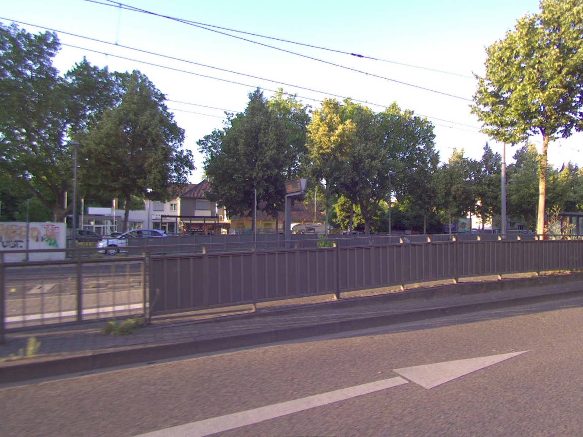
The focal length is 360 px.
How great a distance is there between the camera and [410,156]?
1582 inches

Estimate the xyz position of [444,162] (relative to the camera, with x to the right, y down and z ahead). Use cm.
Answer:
(1019, -358, 2333)

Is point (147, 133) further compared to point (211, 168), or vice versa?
point (211, 168)

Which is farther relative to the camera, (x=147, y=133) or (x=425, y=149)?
(x=425, y=149)

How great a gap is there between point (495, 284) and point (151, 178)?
22.3m

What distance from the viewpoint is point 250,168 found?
28748 millimetres

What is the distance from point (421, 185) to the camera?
128 ft

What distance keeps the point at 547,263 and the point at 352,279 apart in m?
5.81

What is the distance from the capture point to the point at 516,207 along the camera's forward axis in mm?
47644

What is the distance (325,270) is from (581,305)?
490 cm

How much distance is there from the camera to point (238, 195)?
1154 inches

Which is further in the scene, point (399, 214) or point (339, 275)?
point (399, 214)

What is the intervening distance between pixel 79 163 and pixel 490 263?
2535 centimetres

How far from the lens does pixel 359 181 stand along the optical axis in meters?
33.1

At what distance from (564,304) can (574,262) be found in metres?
3.58

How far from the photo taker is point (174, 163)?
36428 mm

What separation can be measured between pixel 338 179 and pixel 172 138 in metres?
17.4

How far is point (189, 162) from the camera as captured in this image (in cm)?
3780

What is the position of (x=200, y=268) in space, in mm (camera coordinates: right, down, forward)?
(-1224, 656, 4962)

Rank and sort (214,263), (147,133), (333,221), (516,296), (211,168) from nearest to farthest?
(214,263), (516,296), (147,133), (211,168), (333,221)

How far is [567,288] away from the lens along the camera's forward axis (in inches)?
302

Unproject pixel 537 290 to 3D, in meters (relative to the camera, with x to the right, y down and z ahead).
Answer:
(5.10, 1.44, 7.12)

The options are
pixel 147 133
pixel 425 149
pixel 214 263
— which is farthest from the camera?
pixel 425 149
